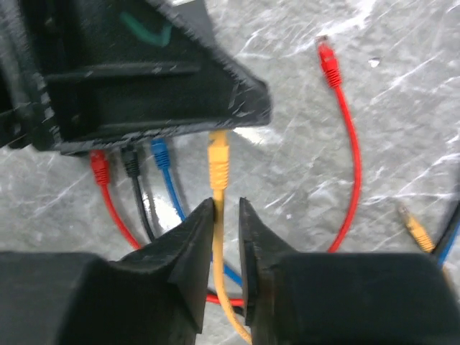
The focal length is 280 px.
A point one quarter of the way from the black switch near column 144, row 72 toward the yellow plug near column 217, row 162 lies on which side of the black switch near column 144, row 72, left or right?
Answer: right
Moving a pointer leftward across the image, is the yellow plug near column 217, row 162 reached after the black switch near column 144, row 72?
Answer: no
